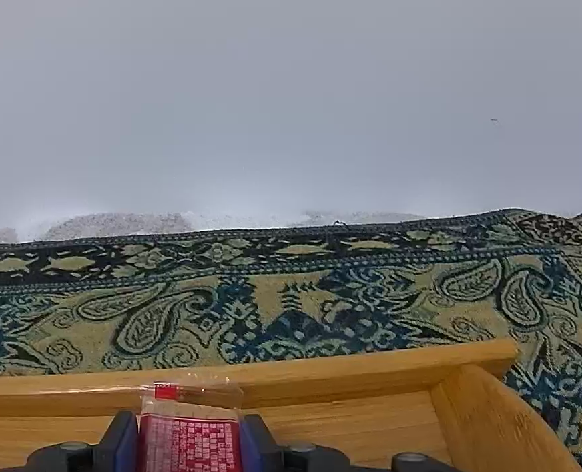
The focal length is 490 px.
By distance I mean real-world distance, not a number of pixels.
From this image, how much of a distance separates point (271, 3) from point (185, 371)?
0.927ft

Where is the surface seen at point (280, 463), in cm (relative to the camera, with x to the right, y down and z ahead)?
(-0.1, 4.6, 9.5)

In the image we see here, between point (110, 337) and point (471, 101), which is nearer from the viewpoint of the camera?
point (110, 337)

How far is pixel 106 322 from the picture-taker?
0.271 metres

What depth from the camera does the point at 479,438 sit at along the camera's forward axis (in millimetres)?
174

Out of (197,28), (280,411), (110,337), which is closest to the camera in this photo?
(280,411)

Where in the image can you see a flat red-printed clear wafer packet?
[189,466]

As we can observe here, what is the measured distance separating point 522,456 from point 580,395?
83 mm

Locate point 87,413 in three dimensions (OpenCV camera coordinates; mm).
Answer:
(-88, 77, 195)

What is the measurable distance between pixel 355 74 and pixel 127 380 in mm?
296

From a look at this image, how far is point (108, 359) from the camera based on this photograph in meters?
0.243

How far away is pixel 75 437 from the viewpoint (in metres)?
0.185

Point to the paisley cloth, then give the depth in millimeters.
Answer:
[262,306], 286 millimeters

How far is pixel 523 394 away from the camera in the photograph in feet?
0.708

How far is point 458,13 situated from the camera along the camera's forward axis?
36.3 centimetres

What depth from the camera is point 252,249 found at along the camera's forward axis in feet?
1.174

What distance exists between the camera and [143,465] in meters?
0.121

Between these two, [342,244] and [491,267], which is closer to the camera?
[491,267]

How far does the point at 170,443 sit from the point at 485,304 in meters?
0.220
